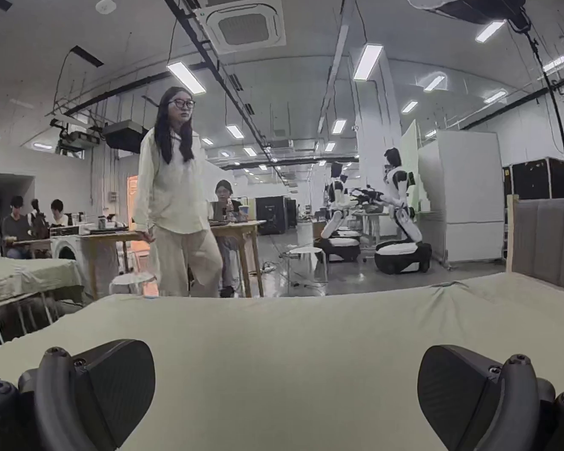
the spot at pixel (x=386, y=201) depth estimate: 259.5 cm.
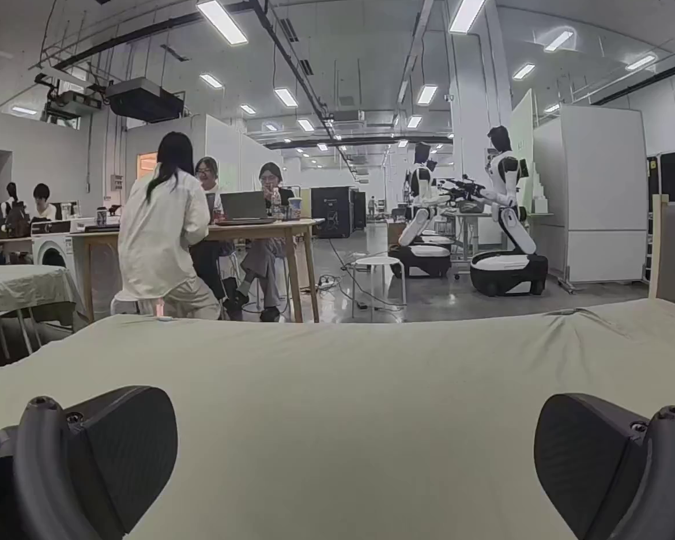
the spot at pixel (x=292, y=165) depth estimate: 787.1 cm.
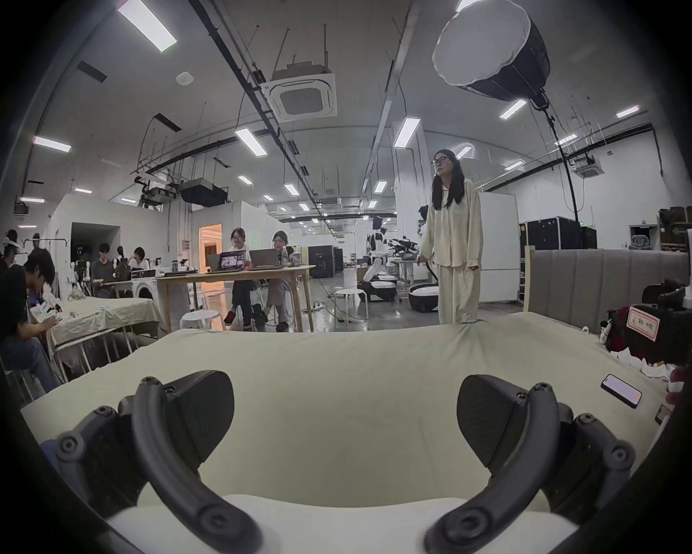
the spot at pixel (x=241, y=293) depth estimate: 231.5 cm.
